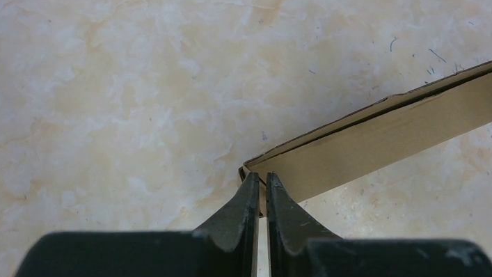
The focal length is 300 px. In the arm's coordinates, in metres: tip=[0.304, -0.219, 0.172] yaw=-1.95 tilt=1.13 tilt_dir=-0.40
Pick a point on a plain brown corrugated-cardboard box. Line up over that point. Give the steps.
Plain brown corrugated-cardboard box: pixel (421, 117)
Going straight down, the gripper lands at: (254, 202)
Error right in the image: about 0.100 m
Error up in the image: about 0.044 m
Image right, in the arm's axes = (cos(yaw), sin(yaw)) = (cos(-1.95), sin(-1.95)) = (-0.370, -0.929)
Image up, in the arm's axes = (-sin(yaw), cos(yaw)) = (0.929, -0.370)
Move = error right * image right + error up * image up = 0.100 * (-0.370, -0.929) + 0.044 * (0.929, -0.370) = (0.004, -0.109) m
Goal = tip + move = (0.304, -0.219) + (0.004, -0.109) = (0.308, -0.328) m
Length of the move = sqrt(0.004^2 + (-0.109)^2) = 0.109 m
Lined up to begin with (within 0.02 m)? 0.109 >= 0.02, so no
